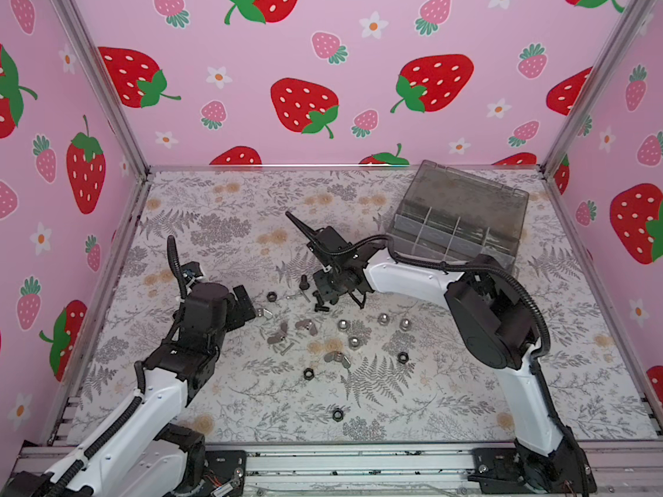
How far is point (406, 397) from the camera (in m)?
0.840
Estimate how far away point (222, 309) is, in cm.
67.4
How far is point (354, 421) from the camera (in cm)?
81.3
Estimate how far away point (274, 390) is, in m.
0.848
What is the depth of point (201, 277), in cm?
75.9
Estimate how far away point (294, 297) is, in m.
0.977
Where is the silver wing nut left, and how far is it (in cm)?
(277, 336), 90.6 cm
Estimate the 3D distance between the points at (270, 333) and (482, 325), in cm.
51.0
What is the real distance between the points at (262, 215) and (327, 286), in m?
0.325
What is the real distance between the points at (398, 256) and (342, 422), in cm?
36.9
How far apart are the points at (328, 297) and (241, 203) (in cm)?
40.6
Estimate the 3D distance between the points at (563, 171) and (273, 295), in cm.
88.9
